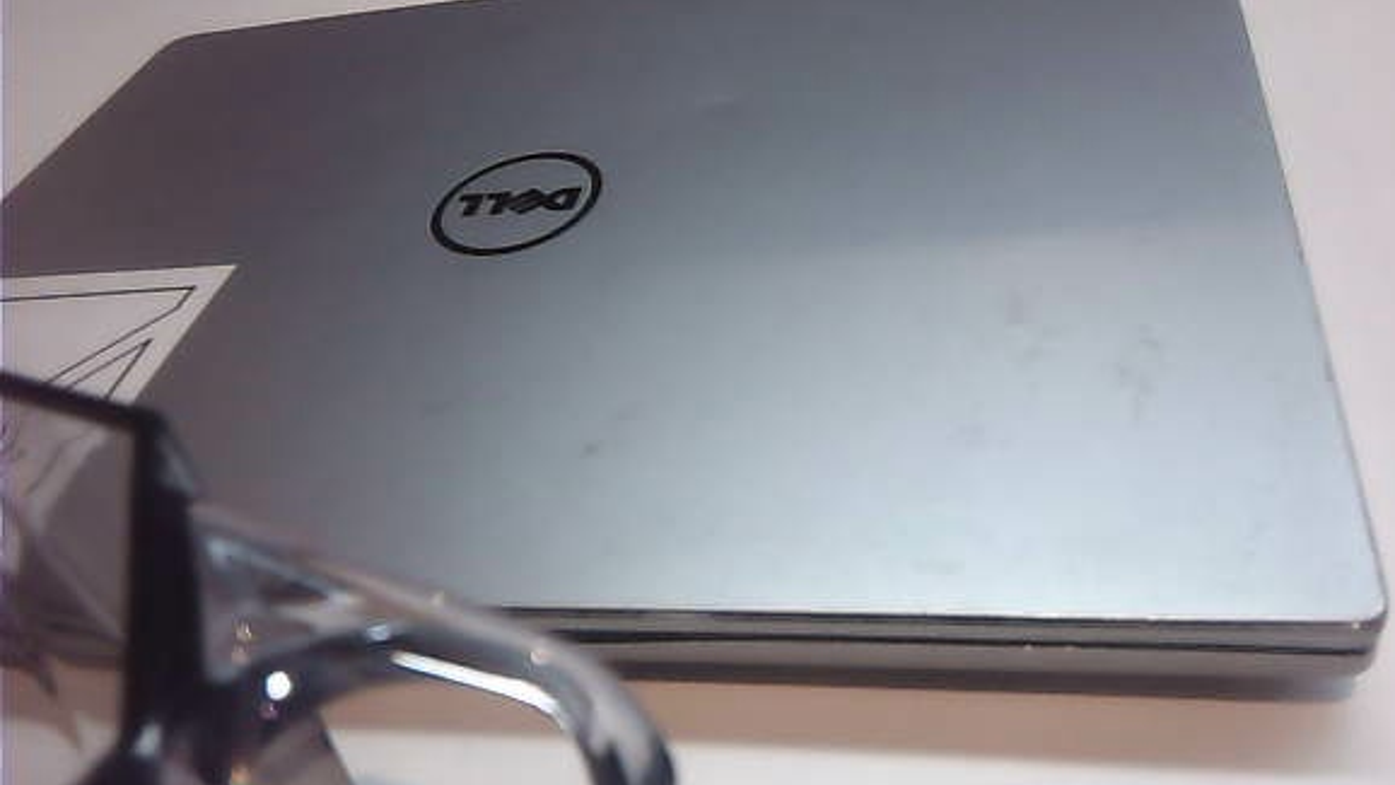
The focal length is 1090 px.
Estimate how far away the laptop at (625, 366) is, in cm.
20.4
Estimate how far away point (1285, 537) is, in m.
0.155
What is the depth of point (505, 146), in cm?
27.0
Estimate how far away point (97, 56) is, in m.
0.420
